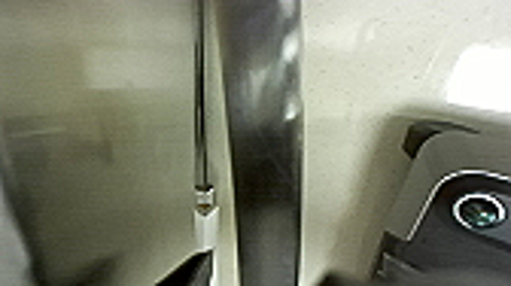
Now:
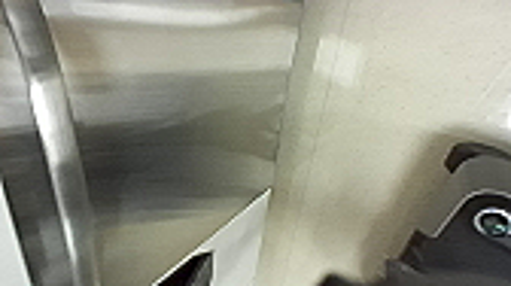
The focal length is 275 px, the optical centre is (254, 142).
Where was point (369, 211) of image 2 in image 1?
[331, 216]
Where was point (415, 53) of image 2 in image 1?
[351, 28]
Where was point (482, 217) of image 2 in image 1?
[461, 206]
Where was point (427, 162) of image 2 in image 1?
[384, 150]
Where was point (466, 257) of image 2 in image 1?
[451, 259]
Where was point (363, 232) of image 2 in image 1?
[329, 242]
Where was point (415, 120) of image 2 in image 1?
[363, 104]
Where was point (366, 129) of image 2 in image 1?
[313, 122]
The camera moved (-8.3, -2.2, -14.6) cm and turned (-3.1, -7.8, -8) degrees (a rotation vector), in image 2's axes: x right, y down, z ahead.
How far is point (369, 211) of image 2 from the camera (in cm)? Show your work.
Match in image 1: (331, 216)
Lens distortion: small
Corrected for the turn = (331, 216) rotated by (3.1, 7.8, 8) degrees = (361, 216)
Parallax in x = 361 − 369 = -8 px, too small to triangulate
Estimated depth ≈ 92.2 cm
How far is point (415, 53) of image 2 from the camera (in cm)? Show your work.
Match in image 1: (351, 28)
Lens distortion: small
Corrected for the turn = (351, 28) rotated by (3.1, 7.8, 8) degrees = (416, 21)
Parallax in y = 21 − 53 = -32 px
Pixels from centre = 21 − 142 = -121 px
Depth = (focal length × move down − pixels from centre × move ahead) / parallax = (275 × (-2.2) − (-121) × (-14.6)) / (-32) = (-605 − 1766.6) / (-32) = -2371.6 / (-32) = 74.1 cm
